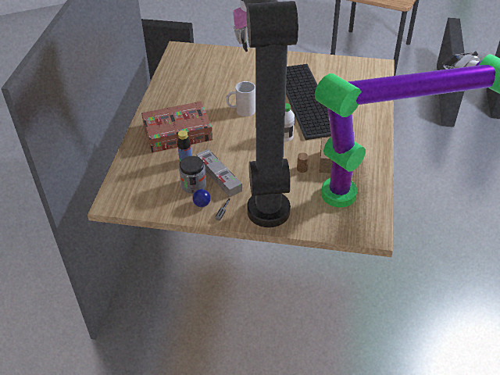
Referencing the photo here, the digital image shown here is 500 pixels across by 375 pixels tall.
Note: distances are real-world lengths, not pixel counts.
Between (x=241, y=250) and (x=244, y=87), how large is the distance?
0.834m

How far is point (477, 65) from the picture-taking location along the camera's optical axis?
5.945 feet

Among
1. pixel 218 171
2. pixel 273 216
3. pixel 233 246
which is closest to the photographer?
pixel 273 216

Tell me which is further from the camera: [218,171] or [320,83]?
[218,171]

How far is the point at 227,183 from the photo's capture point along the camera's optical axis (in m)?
1.977

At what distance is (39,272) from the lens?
2712 millimetres

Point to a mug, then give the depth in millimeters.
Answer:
(244, 98), 2213 millimeters

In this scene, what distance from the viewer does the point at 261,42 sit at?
1.448m

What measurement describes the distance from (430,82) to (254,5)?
555 millimetres

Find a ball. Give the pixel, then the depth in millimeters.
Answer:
[201, 198], 1913 millimeters

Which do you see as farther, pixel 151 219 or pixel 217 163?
pixel 217 163

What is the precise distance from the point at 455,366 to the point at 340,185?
0.976m

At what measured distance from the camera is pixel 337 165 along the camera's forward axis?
1.854 metres

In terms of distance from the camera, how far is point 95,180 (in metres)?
2.284

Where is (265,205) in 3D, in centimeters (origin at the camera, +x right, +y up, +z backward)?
(4.5, -5.5, -186.0)

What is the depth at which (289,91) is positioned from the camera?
2344 millimetres

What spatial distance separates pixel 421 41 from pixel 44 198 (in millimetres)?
2868

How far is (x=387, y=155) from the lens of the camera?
2112mm

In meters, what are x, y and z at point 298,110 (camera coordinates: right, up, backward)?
(0.177, 0.280, -2.264)
